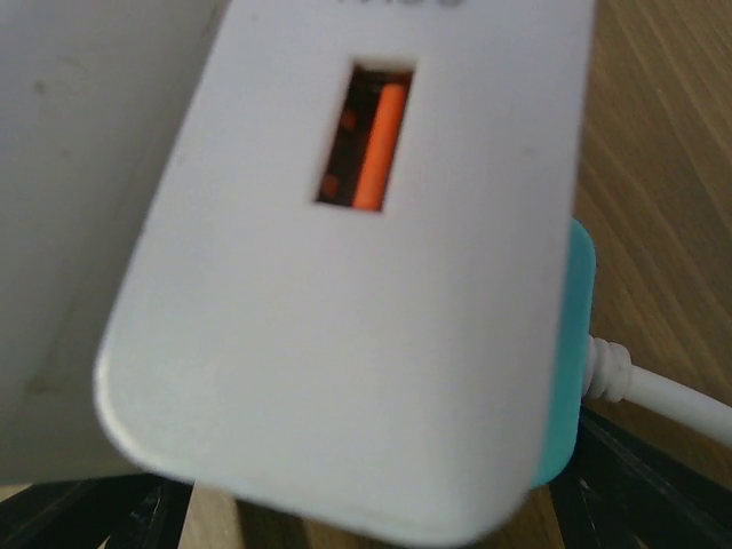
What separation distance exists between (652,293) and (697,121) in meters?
0.047

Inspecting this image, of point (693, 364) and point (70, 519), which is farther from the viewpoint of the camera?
point (693, 364)

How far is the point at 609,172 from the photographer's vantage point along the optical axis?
0.364ft

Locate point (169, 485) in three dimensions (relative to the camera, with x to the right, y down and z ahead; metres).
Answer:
(-0.038, 0.040, 0.084)

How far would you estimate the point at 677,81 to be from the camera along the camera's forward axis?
4.50 inches

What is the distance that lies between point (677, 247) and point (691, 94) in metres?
0.042

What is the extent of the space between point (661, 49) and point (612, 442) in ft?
0.345

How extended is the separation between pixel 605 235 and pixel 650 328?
2.4 centimetres

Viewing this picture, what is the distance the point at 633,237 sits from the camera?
0.348ft

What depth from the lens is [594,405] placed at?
0.098 metres

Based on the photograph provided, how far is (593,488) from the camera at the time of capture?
0.247 feet

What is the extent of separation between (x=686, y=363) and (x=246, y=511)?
10.4 centimetres

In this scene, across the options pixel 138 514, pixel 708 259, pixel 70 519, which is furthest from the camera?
pixel 708 259

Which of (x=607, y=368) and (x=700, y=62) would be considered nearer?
(x=607, y=368)

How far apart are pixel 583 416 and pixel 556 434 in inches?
0.52

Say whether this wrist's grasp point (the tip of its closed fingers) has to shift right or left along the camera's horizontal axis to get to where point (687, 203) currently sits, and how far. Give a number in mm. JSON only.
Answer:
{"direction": "right", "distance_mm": 76}

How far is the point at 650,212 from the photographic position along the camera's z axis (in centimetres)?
10.7

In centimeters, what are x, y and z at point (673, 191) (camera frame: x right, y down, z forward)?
(7.4, -2.1, 10.7)

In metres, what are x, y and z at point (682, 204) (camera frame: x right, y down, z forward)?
(0.075, -0.017, 0.106)

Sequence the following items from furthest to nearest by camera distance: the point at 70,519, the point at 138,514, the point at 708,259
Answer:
the point at 708,259 → the point at 138,514 → the point at 70,519

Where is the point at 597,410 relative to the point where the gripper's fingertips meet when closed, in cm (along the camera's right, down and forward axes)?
(5.0, -0.4, 0.2)

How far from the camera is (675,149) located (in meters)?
0.110

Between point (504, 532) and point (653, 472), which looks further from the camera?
point (504, 532)

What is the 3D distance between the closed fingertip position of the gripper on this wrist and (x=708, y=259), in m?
0.087

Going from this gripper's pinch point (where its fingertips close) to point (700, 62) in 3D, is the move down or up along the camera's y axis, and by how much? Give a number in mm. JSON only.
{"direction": "up", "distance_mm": 88}

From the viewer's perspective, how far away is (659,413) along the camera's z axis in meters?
0.093

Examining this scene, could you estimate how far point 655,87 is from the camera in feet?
0.377
